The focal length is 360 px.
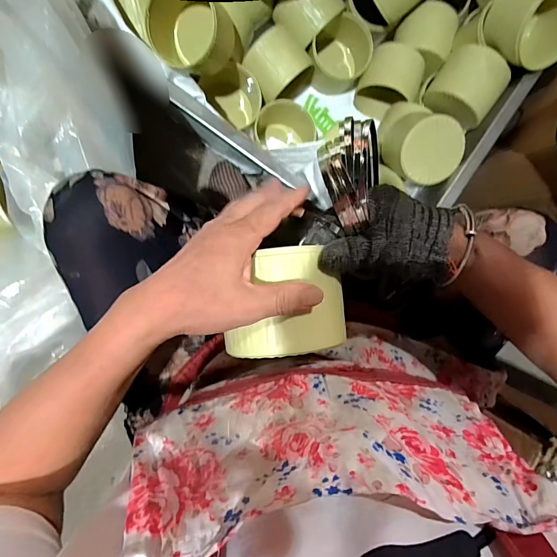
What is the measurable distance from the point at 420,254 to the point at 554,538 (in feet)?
0.559

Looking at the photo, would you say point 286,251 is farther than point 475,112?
No

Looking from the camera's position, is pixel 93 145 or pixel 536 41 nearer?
pixel 93 145

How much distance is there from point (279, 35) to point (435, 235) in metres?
0.521

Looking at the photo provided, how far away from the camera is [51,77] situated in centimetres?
37.6

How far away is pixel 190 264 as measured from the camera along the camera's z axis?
24.5 cm

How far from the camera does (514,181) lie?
0.593m

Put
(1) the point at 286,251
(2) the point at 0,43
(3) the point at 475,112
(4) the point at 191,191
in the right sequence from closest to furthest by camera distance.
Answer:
(1) the point at 286,251
(2) the point at 0,43
(3) the point at 475,112
(4) the point at 191,191

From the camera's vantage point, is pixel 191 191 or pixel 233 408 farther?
pixel 191 191

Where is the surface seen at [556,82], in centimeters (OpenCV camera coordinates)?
(44.0, -31.0, 56.7)

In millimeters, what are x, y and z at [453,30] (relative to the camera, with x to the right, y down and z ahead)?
(306, -434, 625)

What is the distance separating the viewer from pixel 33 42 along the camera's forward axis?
1.178 ft

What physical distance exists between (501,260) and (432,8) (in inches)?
22.46

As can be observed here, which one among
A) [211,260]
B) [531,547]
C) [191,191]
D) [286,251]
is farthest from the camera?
[191,191]

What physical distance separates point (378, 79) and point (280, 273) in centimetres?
52.6

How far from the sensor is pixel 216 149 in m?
0.724

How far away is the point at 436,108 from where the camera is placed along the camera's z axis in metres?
0.619

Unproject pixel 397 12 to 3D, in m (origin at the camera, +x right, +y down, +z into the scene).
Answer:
(0.204, -0.456, 0.614)

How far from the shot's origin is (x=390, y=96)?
65.1cm

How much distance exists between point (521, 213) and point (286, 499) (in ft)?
1.238

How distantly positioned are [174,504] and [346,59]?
0.776 meters

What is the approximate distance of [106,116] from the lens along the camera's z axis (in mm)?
426

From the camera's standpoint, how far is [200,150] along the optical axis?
0.736 m
